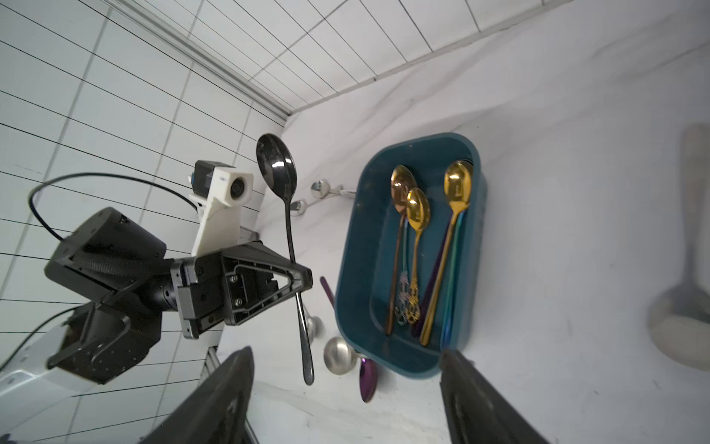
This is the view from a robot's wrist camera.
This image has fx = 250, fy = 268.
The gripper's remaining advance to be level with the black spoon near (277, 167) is 142 mm.
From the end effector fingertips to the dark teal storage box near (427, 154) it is 279 mm.
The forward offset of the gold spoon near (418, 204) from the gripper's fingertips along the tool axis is 239 mm.
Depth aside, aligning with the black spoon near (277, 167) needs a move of 58 mm left and 33 mm up.
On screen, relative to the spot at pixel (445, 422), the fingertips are higher.
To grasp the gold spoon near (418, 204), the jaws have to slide right.
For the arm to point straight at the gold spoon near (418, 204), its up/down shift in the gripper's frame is 38 mm down.
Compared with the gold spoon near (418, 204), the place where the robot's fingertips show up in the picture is lower.
